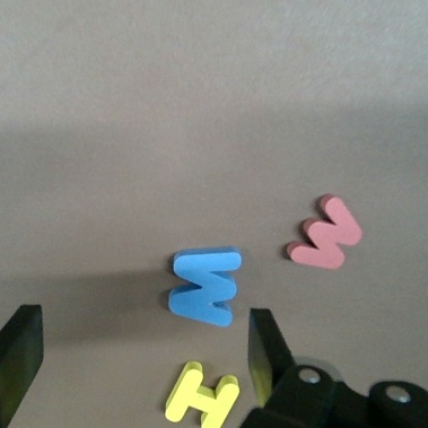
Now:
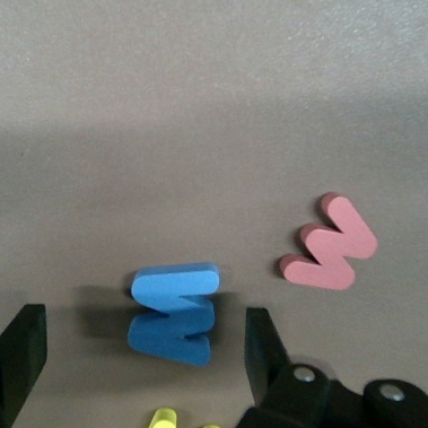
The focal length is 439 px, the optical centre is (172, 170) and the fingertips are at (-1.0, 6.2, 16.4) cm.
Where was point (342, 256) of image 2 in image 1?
[335, 243]
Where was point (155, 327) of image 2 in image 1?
[190, 296]
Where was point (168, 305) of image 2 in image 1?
[201, 278]
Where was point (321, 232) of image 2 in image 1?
[319, 224]
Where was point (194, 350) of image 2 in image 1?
[219, 314]
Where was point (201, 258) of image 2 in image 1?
[226, 242]
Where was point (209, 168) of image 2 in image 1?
[227, 170]
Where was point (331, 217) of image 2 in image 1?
[327, 213]
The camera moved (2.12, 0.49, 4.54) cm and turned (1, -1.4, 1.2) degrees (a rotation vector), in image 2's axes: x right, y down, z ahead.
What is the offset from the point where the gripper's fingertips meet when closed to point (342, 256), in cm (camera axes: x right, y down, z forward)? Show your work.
In image 1: (335, 243)
Lens distortion: small
Without the rotation = (335, 243) rotated by (-1, 1.4, -1.2) degrees = (349, 248)
Parallax in y = 248 - 256 = -8 px, too small to triangulate
Depth ≈ 15.6 cm
Right of the camera = (x - centre x) * depth / focal length = (342 - 172) * 15.6 / 439 = 6.0 cm
Down from the camera = (y - centre y) * depth / focal length = (256 - 170) * 15.6 / 439 = 3.1 cm
Offset = (right, down, depth) - fingertips = (6.0, 3.1, 15.6) - (-1.0, 6.2, 16.4) = (7.0, -3.1, -0.8) cm
Between the fingers? no
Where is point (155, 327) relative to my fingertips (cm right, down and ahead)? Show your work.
In image 1: (190, 296)
Lens distortion: small
Without the rotation = (190, 296) rotated by (-1, 1.4, -1.2) degrees = (204, 304)
Parallax in x = 204 - 155 = 49 px
Pixels from centre = 204 - 172 = 32 px
Depth = (focal length * move right - pixels from centre * move ahead) / parallax = (439 * 2.12 - 32 * 4.54) / 49 = (930.68 - 145.28) / 49 = 785.4 / 49 = 16.0 cm
Right of the camera = (x - centre x) * depth / focal length = (155 - 172) * 16.0 / 439 = -0.6 cm
Down from the camera = (y - centre y) * depth / focal length = (327 - 170) * 16.0 / 439 = 5.7 cm
Offset = (right, down, depth) - fingertips = (-0.6, 5.7, 16.0) - (-1.0, 6.2, 16.4) = (0.4, -0.5, -0.4) cm
Between the fingers? yes
